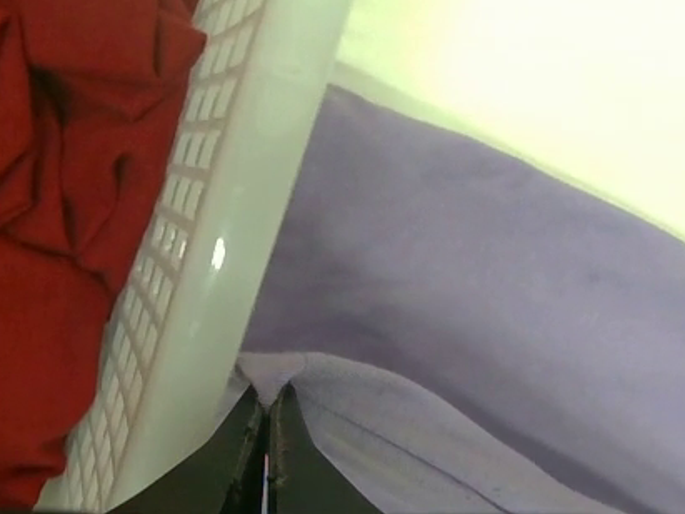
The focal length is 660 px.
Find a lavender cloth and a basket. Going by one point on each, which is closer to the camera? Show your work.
Lavender cloth: pixel (659, 382), depth ≈ 26.6 cm
Basket: pixel (274, 7), depth ≈ 11.2 cm
Depths: 11.2 < 26.6
Closer: basket
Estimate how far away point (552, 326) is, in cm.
25.5
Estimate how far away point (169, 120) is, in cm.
16.7
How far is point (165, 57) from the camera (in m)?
0.162
